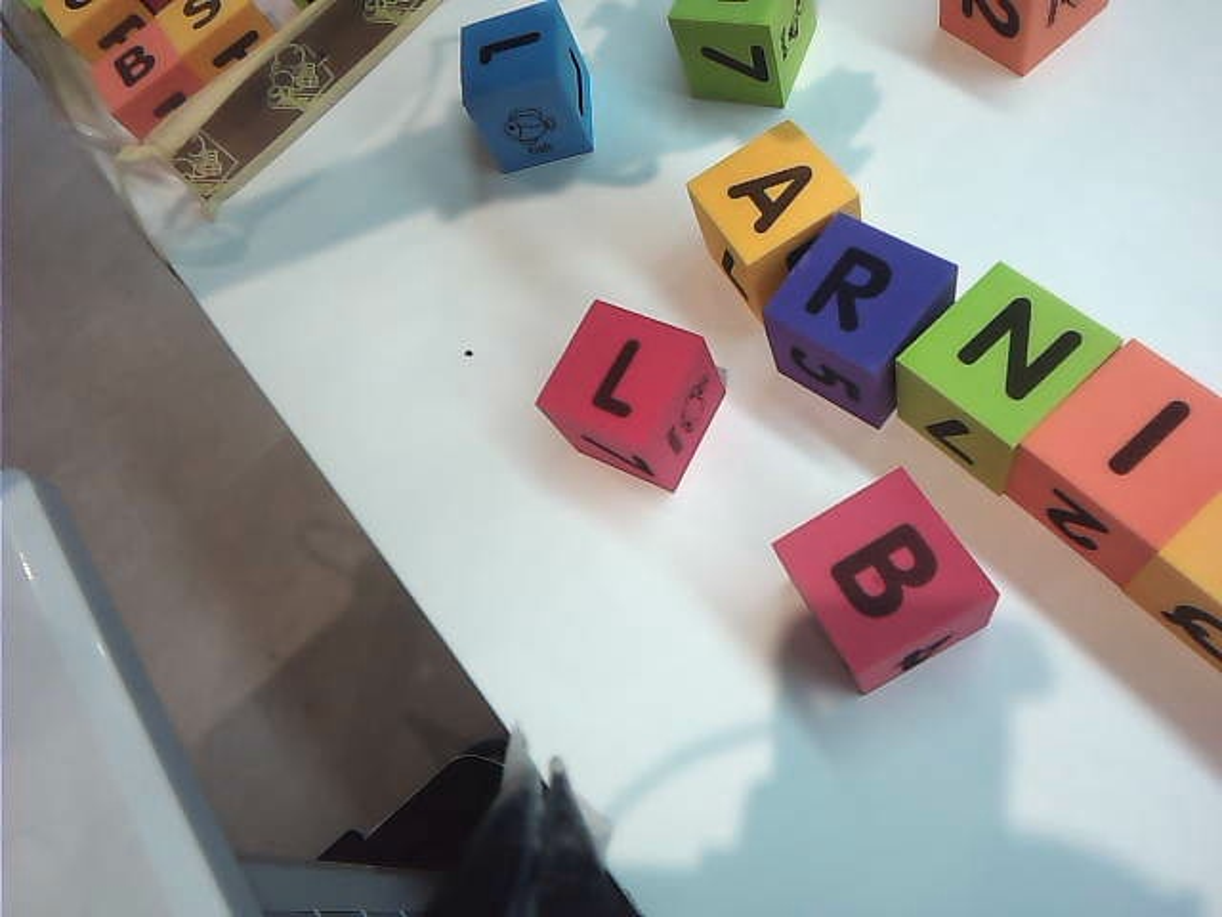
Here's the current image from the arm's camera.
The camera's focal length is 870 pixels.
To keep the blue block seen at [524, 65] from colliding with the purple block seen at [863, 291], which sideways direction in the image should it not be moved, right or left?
right

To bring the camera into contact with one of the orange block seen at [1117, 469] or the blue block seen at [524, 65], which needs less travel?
the orange block

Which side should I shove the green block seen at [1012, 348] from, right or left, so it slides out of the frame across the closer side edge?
left

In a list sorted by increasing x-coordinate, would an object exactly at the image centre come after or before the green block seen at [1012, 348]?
before

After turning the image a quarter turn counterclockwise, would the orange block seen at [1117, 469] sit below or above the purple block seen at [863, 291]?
above

